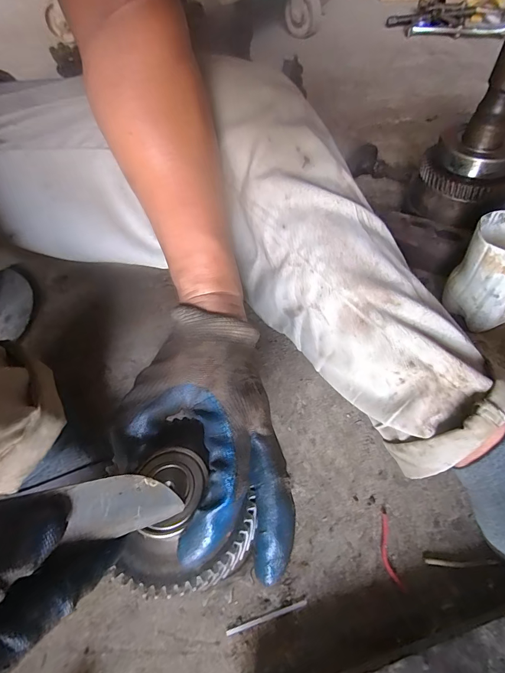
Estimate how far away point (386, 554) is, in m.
0.314
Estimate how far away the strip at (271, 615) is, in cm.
29.1
